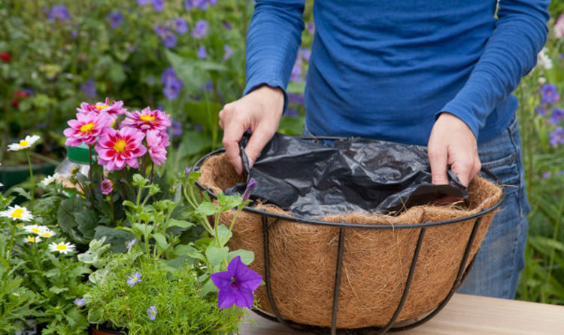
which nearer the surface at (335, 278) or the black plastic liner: the surface at (335, 278)
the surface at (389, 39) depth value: 123.9 cm
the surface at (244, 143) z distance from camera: 113.7 cm
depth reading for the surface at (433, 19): 121.6 cm
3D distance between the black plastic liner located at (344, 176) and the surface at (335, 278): 24.4 cm
